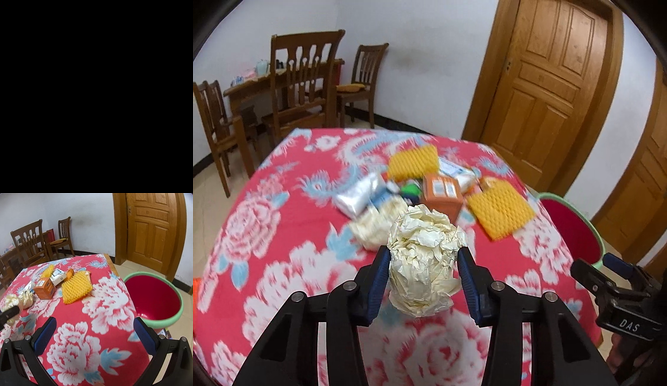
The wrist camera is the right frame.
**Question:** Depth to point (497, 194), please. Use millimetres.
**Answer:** 262 mm

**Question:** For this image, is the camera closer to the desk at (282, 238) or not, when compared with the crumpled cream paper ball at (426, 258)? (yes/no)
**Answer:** No

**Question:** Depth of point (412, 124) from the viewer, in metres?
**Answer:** 1.623 m

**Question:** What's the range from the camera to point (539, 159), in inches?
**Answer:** 52.7 in

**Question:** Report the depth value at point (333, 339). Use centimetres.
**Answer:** 4.2 cm

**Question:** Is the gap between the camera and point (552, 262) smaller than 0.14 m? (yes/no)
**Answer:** No

